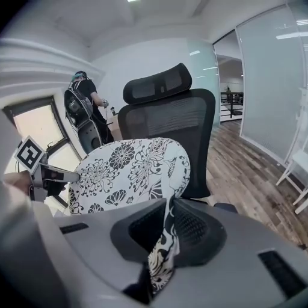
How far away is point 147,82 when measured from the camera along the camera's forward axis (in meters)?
0.416

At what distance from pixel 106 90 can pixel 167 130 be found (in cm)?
237.8

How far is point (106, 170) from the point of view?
9.80 inches

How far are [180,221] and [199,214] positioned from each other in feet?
0.119

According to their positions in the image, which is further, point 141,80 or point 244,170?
point 244,170

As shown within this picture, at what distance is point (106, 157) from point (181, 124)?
1.064 ft

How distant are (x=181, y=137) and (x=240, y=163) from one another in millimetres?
1294

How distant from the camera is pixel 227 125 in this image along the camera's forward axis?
215.5 centimetres

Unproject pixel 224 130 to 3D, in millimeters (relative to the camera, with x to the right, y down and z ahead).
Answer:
(1854, -652, 1934)

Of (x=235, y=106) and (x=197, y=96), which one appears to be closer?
(x=197, y=96)

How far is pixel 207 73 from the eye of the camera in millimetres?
1553

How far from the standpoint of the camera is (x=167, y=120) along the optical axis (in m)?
0.411

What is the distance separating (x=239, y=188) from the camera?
721mm

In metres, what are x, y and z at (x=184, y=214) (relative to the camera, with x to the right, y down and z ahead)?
(0.030, 0.063, 0.081)

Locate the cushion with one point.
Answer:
[126,171]

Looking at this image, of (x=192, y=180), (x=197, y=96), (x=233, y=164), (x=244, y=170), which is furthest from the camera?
(x=233, y=164)

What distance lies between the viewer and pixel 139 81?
1.406ft

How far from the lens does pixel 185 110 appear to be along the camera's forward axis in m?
0.365
